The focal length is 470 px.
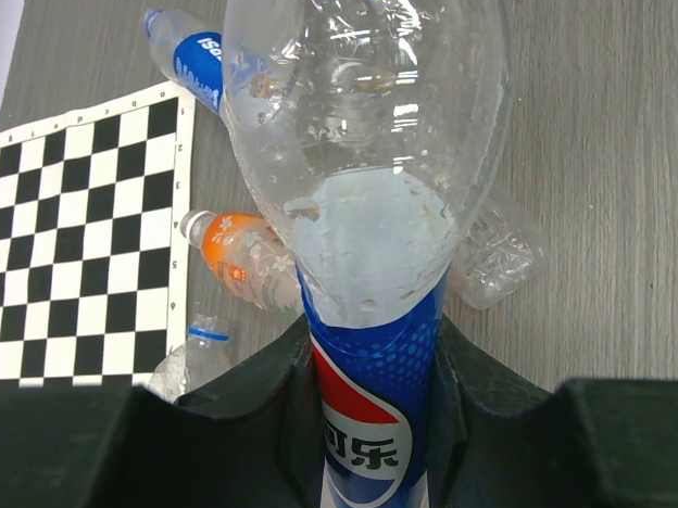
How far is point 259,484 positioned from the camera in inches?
2.44

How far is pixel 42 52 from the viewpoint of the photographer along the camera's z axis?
57.4cm

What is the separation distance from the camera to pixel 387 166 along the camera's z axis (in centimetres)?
7.7

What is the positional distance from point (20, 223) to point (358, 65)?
1.873 ft

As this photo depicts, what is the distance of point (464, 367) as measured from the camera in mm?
90

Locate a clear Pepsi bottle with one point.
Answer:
(367, 189)

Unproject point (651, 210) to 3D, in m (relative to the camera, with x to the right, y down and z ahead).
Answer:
(0.196, -0.028, 0.275)

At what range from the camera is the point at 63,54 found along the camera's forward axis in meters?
0.558

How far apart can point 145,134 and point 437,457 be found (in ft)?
1.546

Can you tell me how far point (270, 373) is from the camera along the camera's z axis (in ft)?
0.295

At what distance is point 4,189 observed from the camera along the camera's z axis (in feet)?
1.824

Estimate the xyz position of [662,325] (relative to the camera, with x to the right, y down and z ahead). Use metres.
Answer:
(0.194, 0.043, 0.263)

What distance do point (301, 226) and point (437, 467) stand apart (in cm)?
4.9

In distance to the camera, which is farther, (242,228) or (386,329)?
(242,228)

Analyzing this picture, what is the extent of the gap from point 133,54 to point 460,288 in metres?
0.431

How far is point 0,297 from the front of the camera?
1.722ft

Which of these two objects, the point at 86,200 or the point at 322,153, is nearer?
the point at 322,153

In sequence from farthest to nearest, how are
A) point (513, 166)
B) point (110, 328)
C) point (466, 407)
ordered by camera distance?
point (110, 328) → point (513, 166) → point (466, 407)
